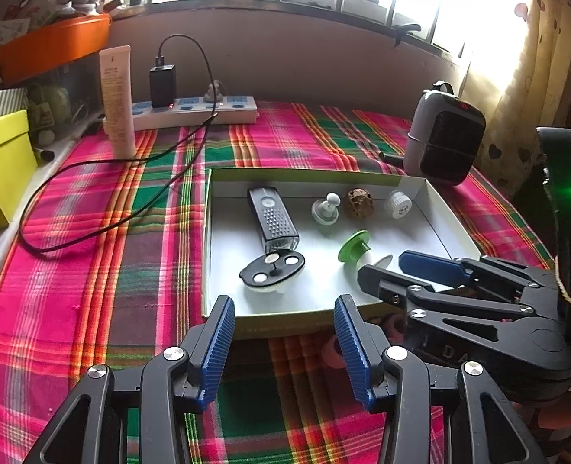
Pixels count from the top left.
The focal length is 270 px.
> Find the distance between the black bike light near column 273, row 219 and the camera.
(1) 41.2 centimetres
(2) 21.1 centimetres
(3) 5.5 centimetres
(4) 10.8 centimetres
2
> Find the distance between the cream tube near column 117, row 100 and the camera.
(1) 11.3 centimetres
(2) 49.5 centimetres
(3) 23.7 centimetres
3
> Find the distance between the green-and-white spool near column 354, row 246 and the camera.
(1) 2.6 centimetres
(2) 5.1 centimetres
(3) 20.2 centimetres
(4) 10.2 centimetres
3
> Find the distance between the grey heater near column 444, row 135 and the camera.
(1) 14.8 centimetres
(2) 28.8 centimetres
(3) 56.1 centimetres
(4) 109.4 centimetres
2
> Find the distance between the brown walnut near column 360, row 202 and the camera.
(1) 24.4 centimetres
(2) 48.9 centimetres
1
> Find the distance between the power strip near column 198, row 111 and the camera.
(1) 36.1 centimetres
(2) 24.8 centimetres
1
